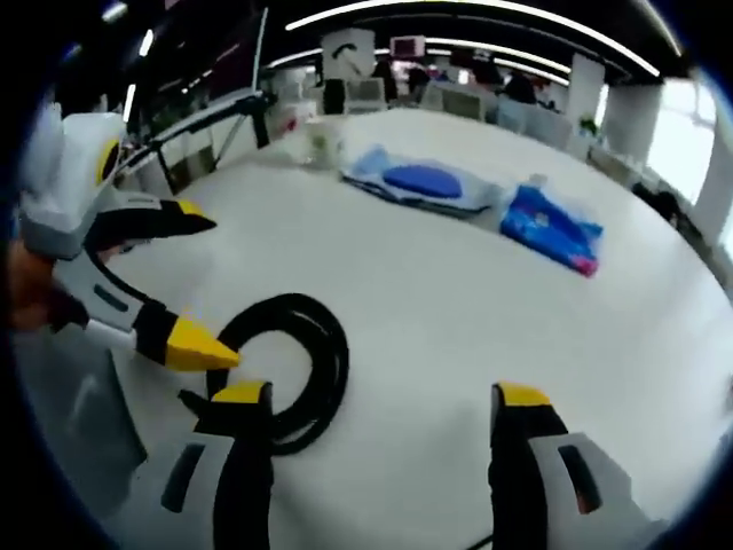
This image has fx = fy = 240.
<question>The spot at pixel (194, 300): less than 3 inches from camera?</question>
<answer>no</answer>
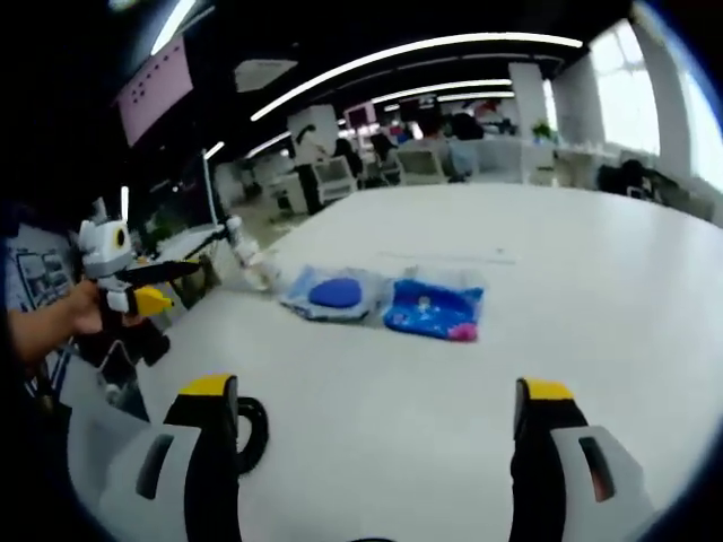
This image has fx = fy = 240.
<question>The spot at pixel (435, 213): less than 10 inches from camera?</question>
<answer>no</answer>
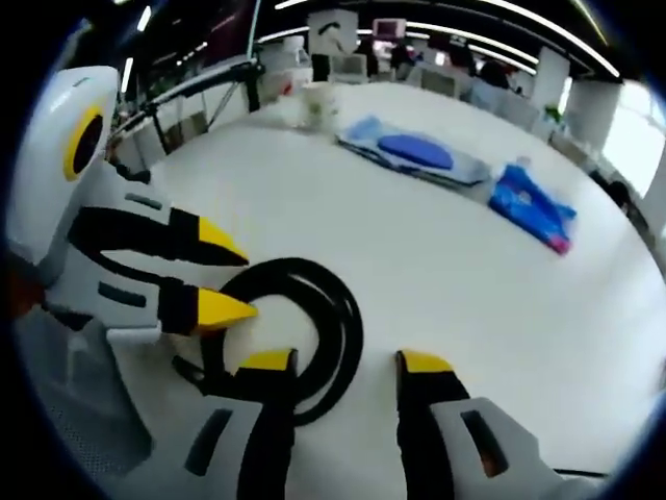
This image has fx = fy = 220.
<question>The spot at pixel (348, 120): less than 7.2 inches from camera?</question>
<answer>no</answer>
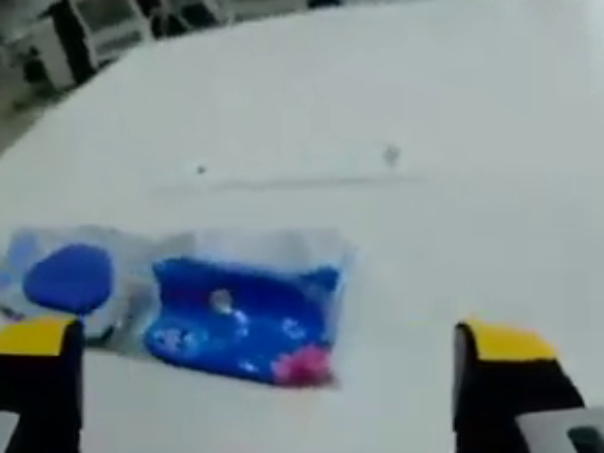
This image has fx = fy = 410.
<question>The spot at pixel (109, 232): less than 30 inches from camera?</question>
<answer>yes</answer>
